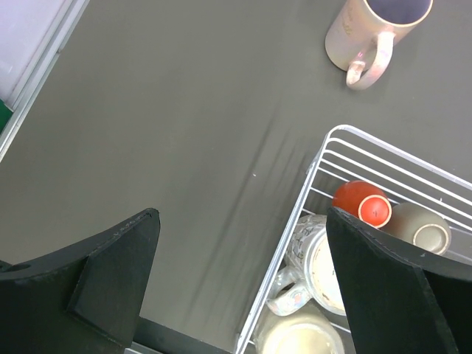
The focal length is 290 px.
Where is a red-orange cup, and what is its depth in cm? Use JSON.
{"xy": [364, 200], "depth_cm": 32.6}
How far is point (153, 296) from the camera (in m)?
0.369
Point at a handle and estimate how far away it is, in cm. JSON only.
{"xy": [284, 304], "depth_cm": 27.3}
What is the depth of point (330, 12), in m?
0.441
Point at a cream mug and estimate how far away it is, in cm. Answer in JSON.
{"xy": [367, 27], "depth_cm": 33.3}
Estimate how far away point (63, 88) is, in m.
0.394
